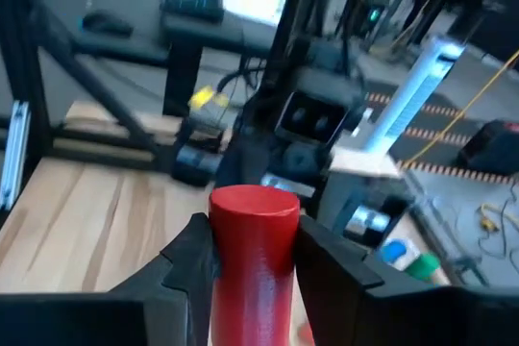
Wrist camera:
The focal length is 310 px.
Relative to the jaws and in their own frame, the red cylinder near x=253, y=210 is 0.3 cm left, 1.6 cm up and 1.7 cm back.
